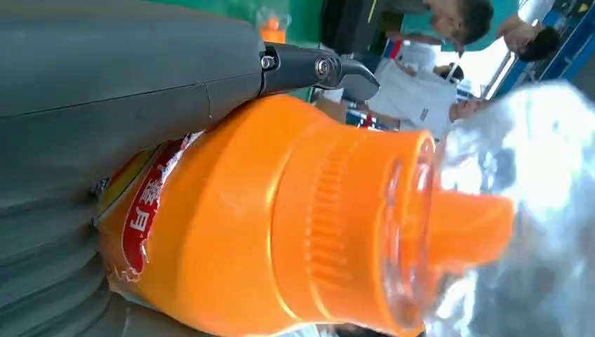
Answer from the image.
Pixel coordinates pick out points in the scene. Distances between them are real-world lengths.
I'd like to know the distance between the spot at x=332, y=111 and the spot at x=322, y=45. -> 0.309 m
what is the distance from camera to the spot at x=332, y=111 minus the distance to the spot at x=344, y=48 -> 0.325 m
Camera-to-spot at x=322, y=45 range? -> 0.886 m
